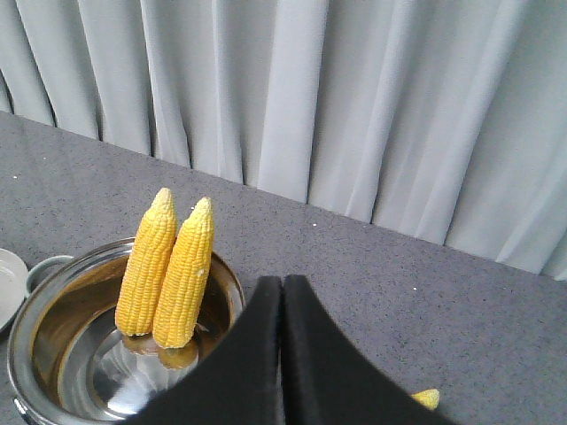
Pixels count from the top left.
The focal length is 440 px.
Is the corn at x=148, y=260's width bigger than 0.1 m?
Nope.
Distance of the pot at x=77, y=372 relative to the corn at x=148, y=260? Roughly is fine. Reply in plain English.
A straight line from the corn at x=148, y=260 to the pot at x=77, y=372 would be 13 cm long.
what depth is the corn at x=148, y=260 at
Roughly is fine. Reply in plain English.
Seen from the camera, the corn at x=148, y=260 lies at a depth of 50 cm.
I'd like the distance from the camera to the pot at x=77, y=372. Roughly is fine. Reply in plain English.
The estimated depth of the pot at x=77, y=372 from the camera is 47 cm.
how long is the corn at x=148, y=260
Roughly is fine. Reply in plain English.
Along its longest axis, the corn at x=148, y=260 measures 17 cm.
